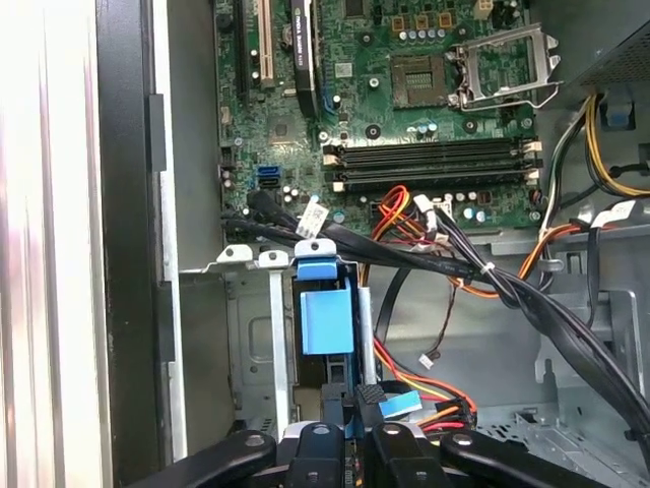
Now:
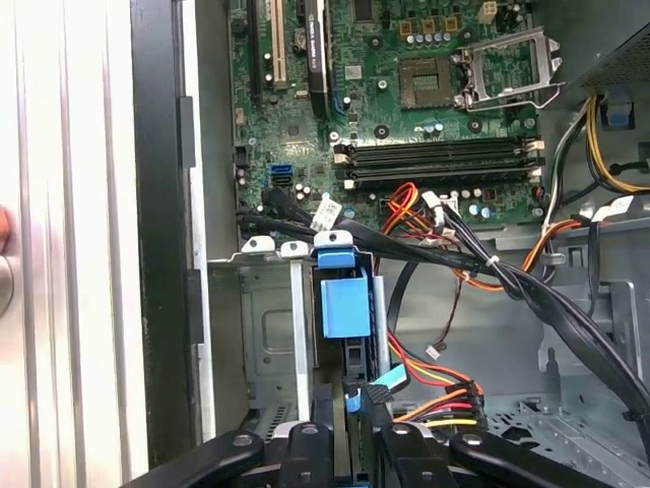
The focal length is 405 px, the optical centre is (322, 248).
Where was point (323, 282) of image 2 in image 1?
[303, 294]
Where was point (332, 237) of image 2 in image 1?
[314, 246]
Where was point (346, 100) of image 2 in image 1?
[336, 98]
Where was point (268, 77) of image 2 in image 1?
[255, 75]
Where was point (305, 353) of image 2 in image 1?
[284, 368]
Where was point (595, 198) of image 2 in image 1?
[595, 201]
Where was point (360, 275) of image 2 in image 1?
[343, 286]
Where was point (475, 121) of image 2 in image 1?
[470, 121]
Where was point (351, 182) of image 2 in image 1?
[341, 184]
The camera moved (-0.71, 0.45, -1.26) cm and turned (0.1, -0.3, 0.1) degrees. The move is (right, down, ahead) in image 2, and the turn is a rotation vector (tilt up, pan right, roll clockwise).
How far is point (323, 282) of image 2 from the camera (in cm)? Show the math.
Match in image 1: (303, 294)
Lens distortion: small
With the camera's turn undone = (303, 294) rotated by (-0.1, 0.3, -0.1) degrees = (305, 295)
Parallax in x = 305 − 323 = -18 px
Pixels from centre = 305 − 322 = -17 px
Depth = (focal length × move right − pixels from centre × move ahead) / parallax = (405 × (-0.71) − (-17) × (-1.26)) / (-18) = (-287.55 − 21.42) / (-18) = -308.97 / (-18) = 17.2 cm
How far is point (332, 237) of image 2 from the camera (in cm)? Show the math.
Match in image 1: (314, 246)
Lens distortion: small
With the camera's turn undone = (314, 246) rotated by (-0.1, 0.3, -0.1) degrees = (316, 247)
Parallax in x = 316 − 332 = -16 px
Pixels from centre = 316 − 322 = -6 px
Depth = (focal length × move right − pixels from centre × move ahead) / parallax = (405 × (-0.71) − (-6) × (-1.26)) / (-16) = (-287.55 − 7.56) / (-16) = -295.11 / (-16) = 18.4 cm
